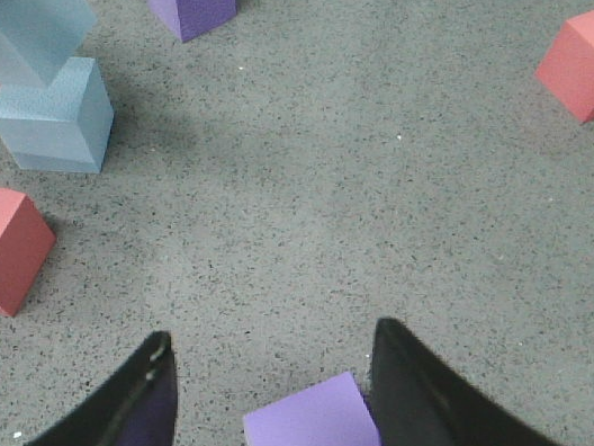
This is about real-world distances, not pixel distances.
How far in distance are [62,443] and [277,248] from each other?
326mm

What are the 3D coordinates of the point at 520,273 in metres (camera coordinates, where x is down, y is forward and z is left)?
(0.035, 0.401, -0.157)

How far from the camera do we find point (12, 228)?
333 millimetres

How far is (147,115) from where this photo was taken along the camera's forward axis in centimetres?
45.0

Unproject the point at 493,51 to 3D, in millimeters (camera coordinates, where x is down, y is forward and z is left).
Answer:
(-155, 511, -177)

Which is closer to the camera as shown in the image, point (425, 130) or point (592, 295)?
point (592, 295)

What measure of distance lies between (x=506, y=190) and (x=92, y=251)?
1.025ft

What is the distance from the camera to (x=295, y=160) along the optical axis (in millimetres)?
438

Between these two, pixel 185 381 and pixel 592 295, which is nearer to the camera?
pixel 185 381

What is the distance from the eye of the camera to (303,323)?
0.371m

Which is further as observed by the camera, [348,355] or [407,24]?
[407,24]

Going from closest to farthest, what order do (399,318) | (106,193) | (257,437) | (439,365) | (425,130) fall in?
1. (439,365)
2. (257,437)
3. (399,318)
4. (106,193)
5. (425,130)

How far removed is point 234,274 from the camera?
0.386 metres

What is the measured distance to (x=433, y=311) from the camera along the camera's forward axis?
0.382 meters

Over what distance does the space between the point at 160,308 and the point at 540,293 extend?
0.856 ft

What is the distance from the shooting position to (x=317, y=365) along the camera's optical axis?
0.358 meters

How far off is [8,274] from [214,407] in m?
0.153

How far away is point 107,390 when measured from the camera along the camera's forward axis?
8.8cm

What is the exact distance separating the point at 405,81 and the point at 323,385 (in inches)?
11.65

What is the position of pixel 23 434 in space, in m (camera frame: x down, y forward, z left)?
(0.125, 0.326, 0.163)

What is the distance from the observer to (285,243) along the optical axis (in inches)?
15.77

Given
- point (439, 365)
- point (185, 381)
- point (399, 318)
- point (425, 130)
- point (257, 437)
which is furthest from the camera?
point (425, 130)

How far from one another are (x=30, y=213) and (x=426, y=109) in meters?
0.319
